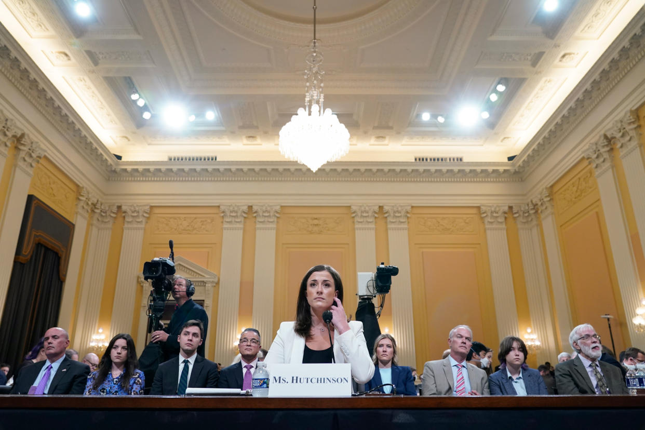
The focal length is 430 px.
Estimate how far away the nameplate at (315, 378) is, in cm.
167.4
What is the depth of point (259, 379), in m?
1.91
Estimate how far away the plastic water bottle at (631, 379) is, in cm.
274.0
